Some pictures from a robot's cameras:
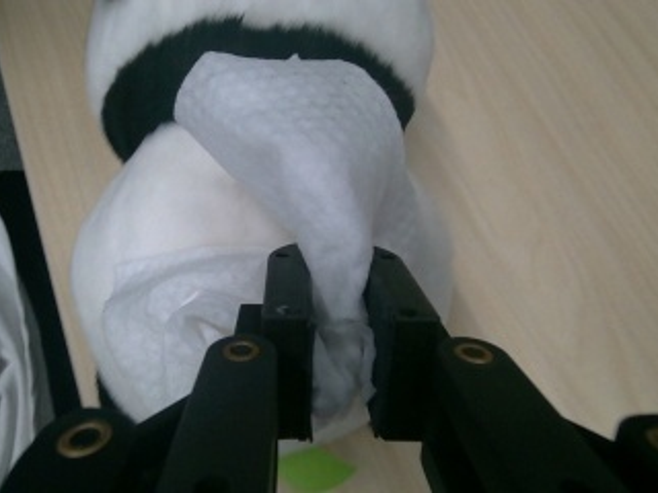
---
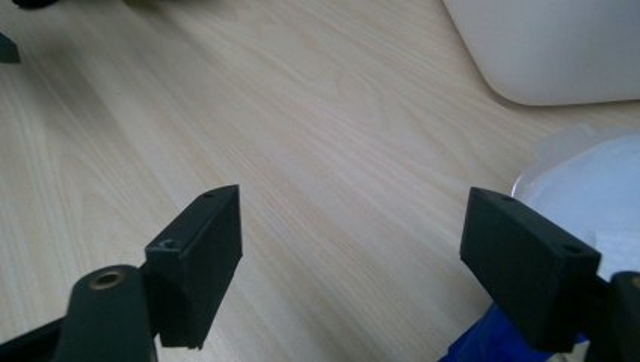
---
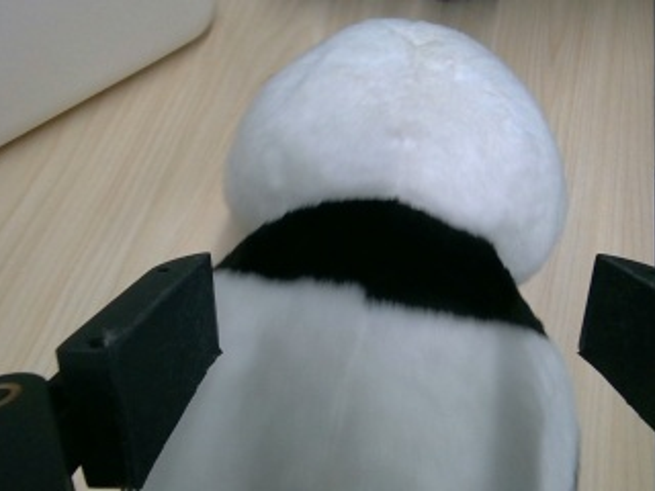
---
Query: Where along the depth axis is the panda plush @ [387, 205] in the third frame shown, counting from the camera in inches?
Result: 5.0
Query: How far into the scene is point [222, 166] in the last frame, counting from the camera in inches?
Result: 10.9
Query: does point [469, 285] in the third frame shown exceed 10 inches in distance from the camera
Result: No
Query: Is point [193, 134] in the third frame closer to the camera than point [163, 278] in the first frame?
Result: No
